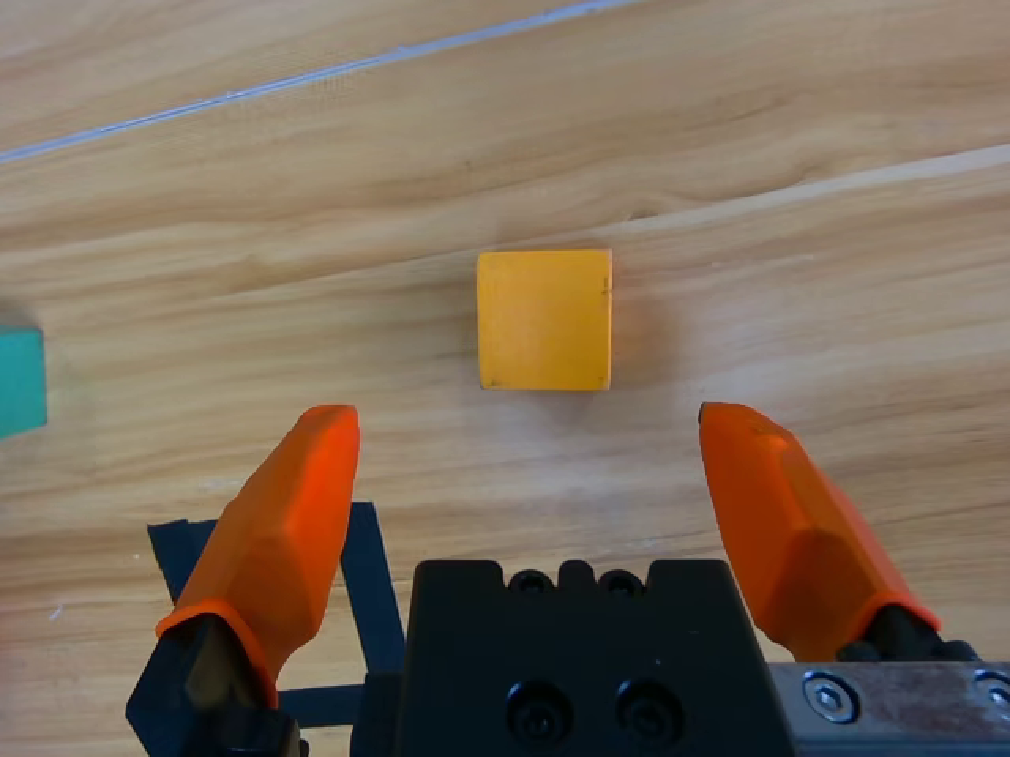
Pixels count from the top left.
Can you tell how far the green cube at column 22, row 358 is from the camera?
24.0 centimetres.
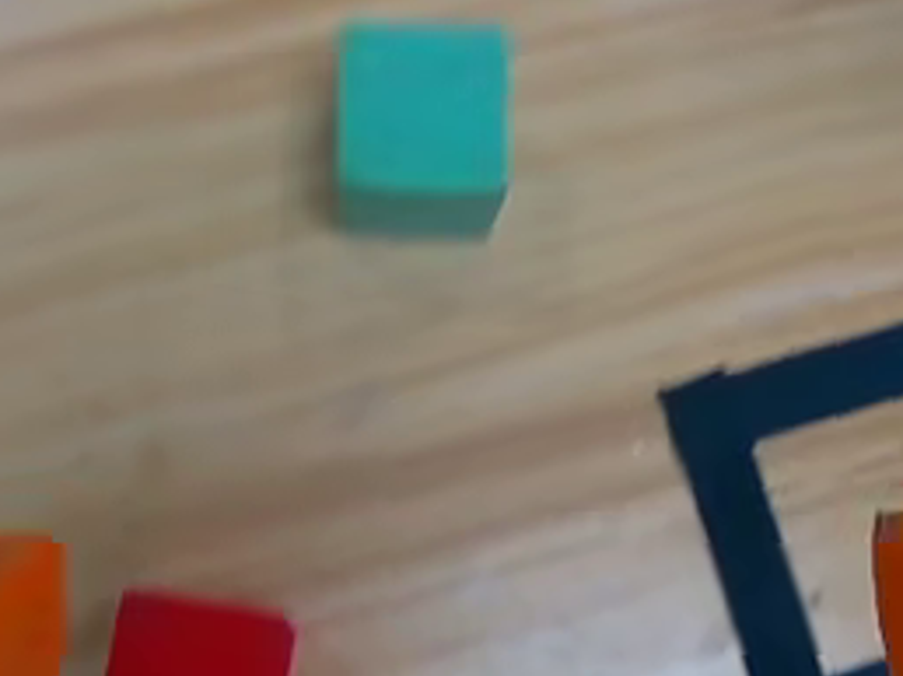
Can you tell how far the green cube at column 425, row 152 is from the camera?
32.1 centimetres.
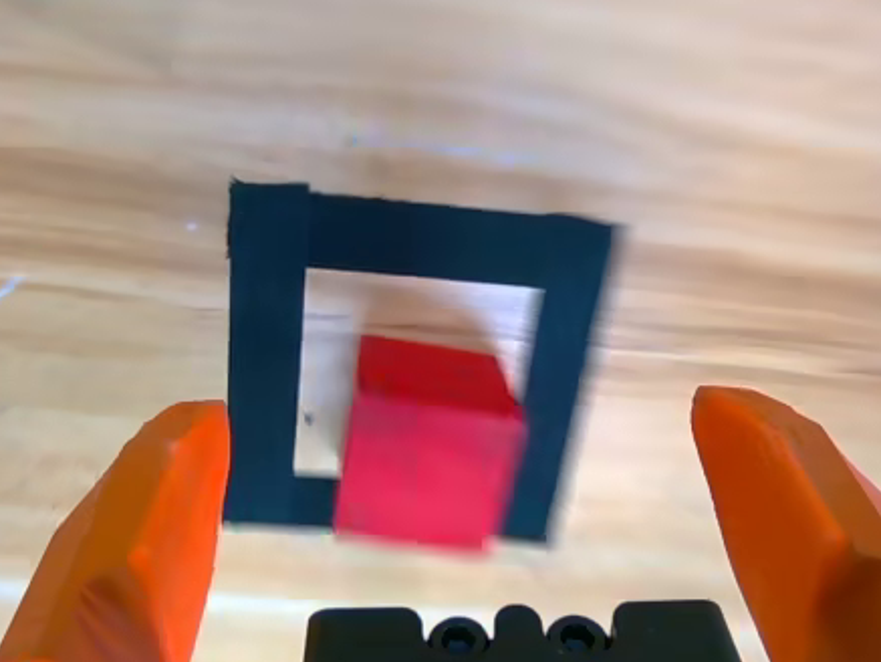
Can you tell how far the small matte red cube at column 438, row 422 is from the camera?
18.5 centimetres.
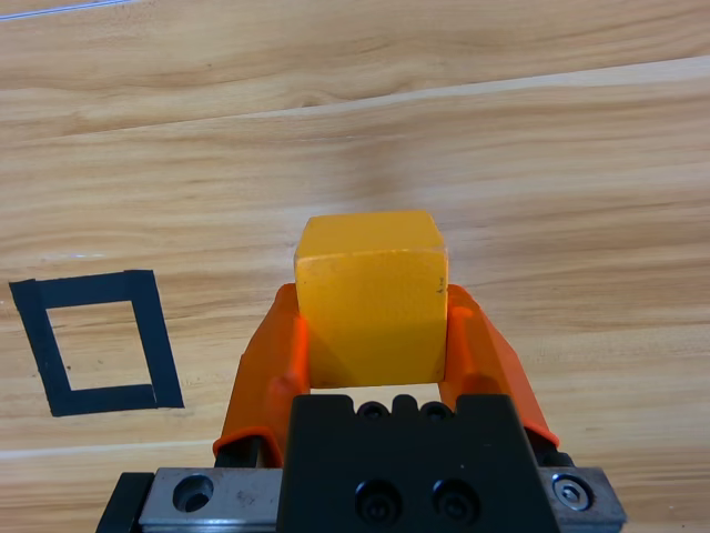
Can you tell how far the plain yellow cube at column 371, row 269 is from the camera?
11.6 centimetres.
